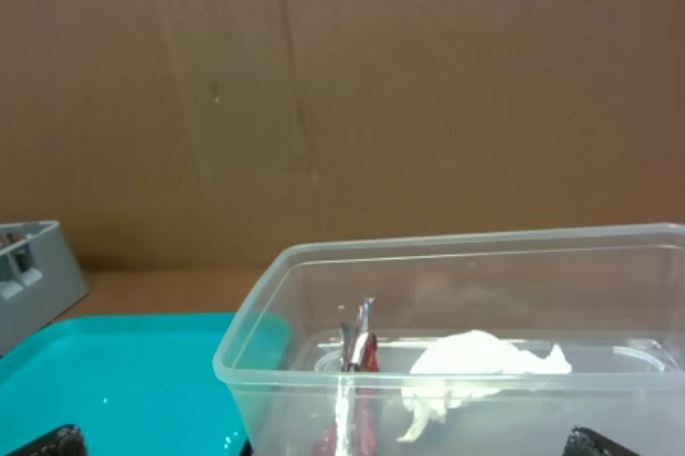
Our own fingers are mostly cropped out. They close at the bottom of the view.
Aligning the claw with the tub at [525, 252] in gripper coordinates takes 160 mm to the right and 77 mm down.
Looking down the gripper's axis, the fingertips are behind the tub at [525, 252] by 293 mm.
